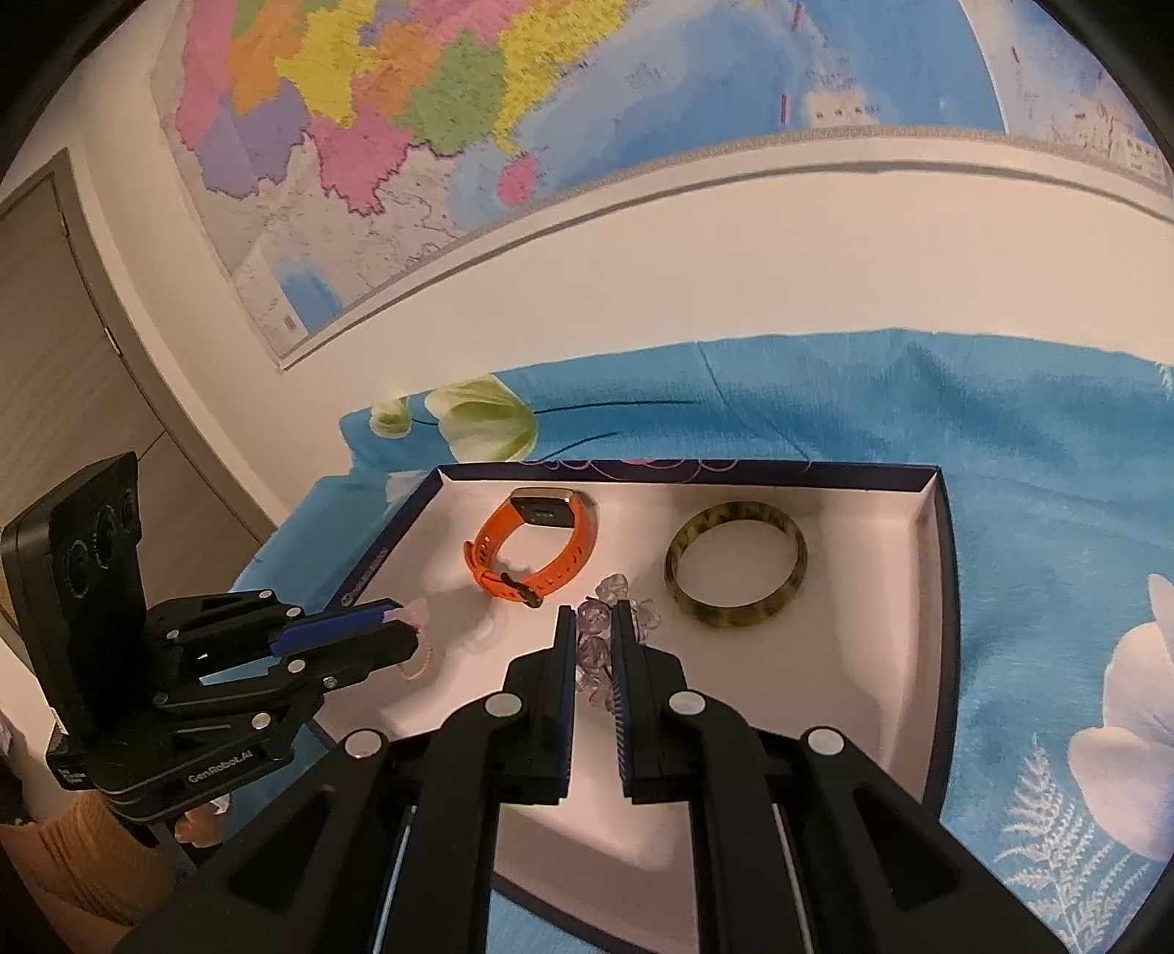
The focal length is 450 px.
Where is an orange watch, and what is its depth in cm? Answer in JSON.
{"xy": [532, 505], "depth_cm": 24.2}
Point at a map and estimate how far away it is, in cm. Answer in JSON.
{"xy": [413, 164], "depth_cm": 22.8}
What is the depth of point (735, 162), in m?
0.167
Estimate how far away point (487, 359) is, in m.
0.348
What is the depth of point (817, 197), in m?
0.162
